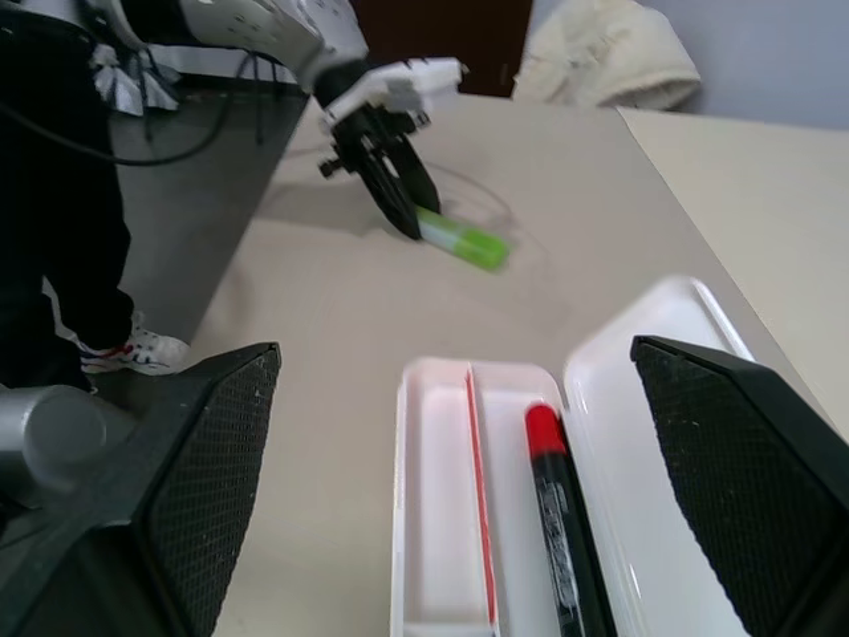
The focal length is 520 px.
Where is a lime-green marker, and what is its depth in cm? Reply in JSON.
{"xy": [482, 248], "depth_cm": 38.7}
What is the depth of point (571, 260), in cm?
40.8
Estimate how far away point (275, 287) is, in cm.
36.4
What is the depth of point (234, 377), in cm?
7.9
